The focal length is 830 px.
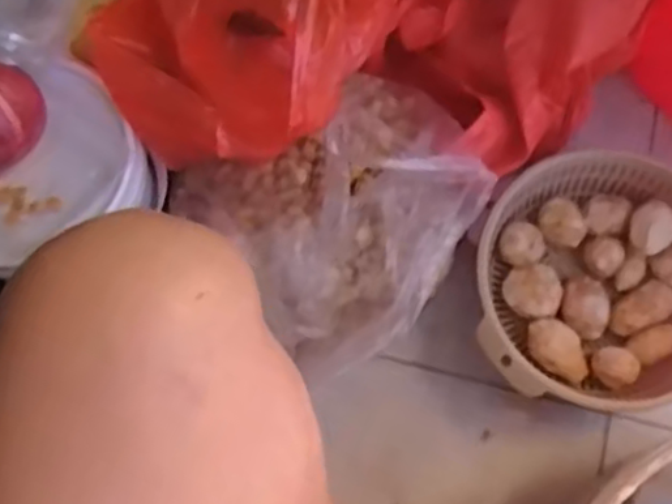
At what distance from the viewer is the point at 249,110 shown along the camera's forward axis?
0.58 metres

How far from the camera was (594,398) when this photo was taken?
670 millimetres

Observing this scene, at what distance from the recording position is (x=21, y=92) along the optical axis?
0.56m

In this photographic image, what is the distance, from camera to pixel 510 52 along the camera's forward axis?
68.1 cm

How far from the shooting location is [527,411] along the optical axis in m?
0.72

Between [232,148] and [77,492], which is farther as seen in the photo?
[232,148]

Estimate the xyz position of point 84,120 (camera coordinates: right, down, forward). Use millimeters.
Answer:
(-182, -95, 601)

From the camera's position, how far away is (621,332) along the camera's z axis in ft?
2.33

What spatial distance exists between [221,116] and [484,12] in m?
0.31

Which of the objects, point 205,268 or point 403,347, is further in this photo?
point 403,347

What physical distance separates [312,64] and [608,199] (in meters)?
0.33

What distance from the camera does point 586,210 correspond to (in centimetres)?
73.4

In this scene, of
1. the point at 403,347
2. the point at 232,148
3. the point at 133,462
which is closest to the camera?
the point at 133,462

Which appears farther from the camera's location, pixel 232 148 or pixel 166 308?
pixel 232 148

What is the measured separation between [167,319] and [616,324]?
50.6 cm

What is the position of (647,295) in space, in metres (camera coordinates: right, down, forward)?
(0.270, 0.038, 0.711)

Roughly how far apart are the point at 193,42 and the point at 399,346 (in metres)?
0.31

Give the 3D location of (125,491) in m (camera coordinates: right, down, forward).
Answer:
(-0.076, 0.087, 0.307)

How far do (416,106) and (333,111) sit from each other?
0.480 feet

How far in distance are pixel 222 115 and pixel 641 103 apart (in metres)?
0.43

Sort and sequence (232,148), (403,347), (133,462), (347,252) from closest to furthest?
(133,462)
(232,148)
(347,252)
(403,347)

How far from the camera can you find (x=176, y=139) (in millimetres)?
640

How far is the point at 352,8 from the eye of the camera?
556 mm
